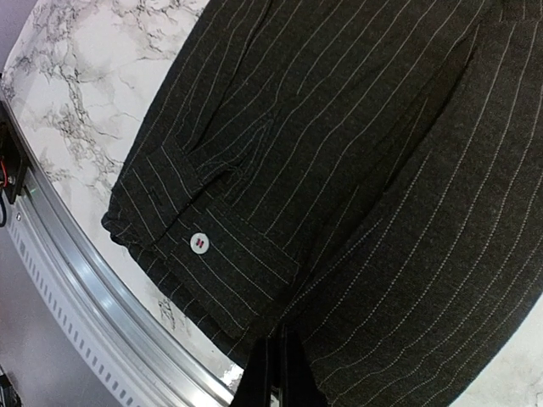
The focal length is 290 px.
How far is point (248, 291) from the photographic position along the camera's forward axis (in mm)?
143

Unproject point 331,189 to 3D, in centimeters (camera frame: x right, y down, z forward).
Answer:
(3.2, -0.5, 13.7)

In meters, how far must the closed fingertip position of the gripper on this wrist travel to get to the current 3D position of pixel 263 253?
0.056

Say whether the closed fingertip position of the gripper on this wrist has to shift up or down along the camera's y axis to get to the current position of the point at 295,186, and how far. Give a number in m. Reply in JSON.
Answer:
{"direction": "up", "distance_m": 0.059}

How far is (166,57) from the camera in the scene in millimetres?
185

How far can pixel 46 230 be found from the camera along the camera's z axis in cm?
24.4

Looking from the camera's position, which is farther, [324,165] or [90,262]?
[90,262]

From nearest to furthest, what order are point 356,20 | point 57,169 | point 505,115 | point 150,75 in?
point 505,115 < point 356,20 < point 150,75 < point 57,169

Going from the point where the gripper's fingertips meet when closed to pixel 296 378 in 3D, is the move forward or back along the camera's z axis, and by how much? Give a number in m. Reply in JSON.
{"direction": "back", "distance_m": 0.028}

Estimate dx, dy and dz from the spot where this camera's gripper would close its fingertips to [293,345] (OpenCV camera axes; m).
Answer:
(0.008, -0.008, -0.013)

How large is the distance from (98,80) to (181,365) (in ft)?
0.797

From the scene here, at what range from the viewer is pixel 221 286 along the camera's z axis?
0.148m

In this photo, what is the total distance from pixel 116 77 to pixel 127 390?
273 mm

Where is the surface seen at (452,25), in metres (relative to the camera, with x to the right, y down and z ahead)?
(0.100, -0.094, 0.114)

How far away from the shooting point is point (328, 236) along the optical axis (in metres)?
0.138

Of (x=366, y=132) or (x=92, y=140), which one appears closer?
(x=366, y=132)

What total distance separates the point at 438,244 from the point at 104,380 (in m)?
0.299

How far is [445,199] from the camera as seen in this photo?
4.29 inches

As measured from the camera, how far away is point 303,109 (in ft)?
0.472

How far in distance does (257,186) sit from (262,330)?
74mm

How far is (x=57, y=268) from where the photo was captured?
0.237 metres

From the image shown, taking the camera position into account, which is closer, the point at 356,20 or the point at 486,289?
the point at 486,289

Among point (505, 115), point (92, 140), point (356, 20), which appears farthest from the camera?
point (92, 140)

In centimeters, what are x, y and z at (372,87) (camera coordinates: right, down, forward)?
(5.4, -5.6, 13.2)

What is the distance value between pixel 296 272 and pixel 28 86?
393 millimetres

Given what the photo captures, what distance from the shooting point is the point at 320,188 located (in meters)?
0.139

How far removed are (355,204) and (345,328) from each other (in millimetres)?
58
